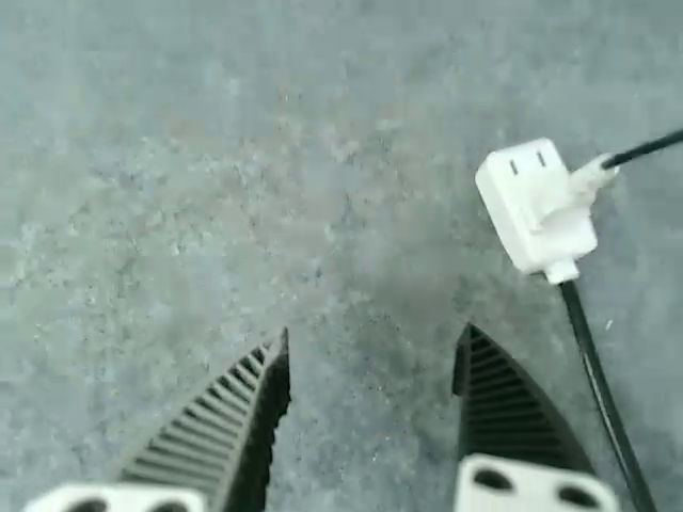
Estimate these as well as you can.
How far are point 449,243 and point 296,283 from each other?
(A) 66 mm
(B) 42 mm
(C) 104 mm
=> (A)
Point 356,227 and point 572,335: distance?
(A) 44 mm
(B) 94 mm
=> (B)
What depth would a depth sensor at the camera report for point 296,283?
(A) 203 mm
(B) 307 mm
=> (A)
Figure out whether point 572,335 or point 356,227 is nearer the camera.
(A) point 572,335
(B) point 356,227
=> (A)
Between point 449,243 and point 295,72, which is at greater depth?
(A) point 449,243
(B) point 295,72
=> (B)
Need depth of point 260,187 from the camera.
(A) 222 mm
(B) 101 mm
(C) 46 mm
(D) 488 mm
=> (A)
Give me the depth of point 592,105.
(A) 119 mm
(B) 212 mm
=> (B)
